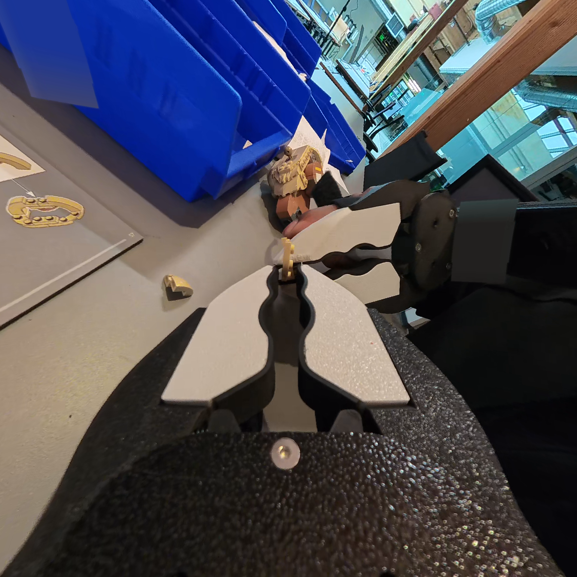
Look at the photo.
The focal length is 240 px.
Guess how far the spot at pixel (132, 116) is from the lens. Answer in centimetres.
18.0

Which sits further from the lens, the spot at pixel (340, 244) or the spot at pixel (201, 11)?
spot at pixel (201, 11)

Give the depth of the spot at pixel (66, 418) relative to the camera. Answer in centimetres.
10.9

